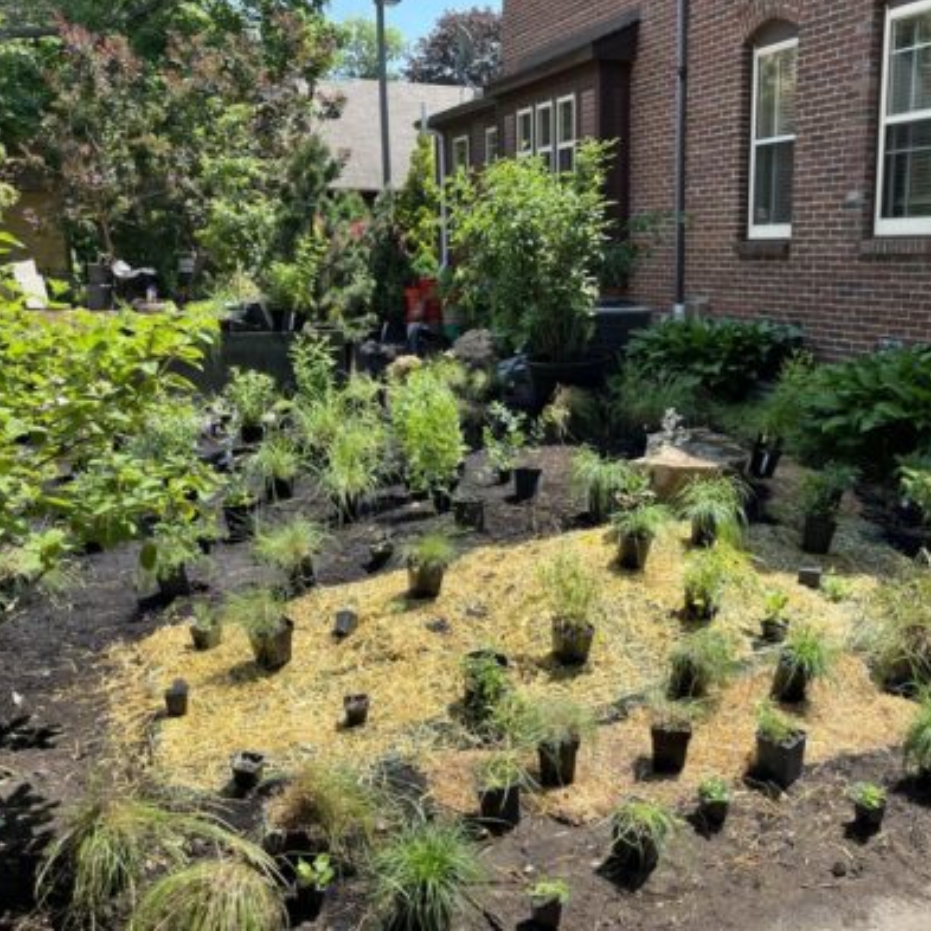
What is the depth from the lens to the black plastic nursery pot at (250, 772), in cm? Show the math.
Edges: (246, 750), (246, 793)
Actual size parallel to the image plane ≈ 13.6 cm
Size in pixels = 793 - 750 = 43 px
Focal length ≈ 1000 px
Distance = focal length * actual size / size in pixels = 1000 * 13.6 / 43 = 316.3 cm
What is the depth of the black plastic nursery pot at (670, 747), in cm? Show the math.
Edges: (670, 725), (670, 776)
Actual size parallel to the image plane ≈ 16.6 cm
Size in pixels = 776 - 725 = 51 px
Distance = focal length * actual size / size in pixels = 1000 * 16.6 / 51 = 325.5 cm
